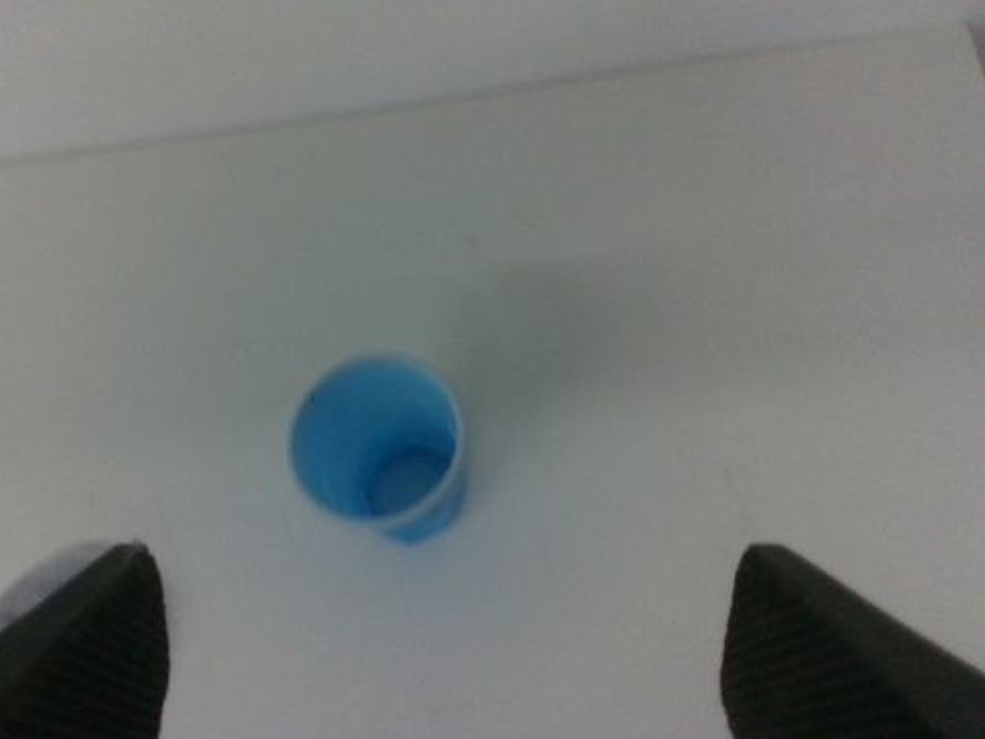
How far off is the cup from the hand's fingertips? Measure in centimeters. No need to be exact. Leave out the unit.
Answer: 29
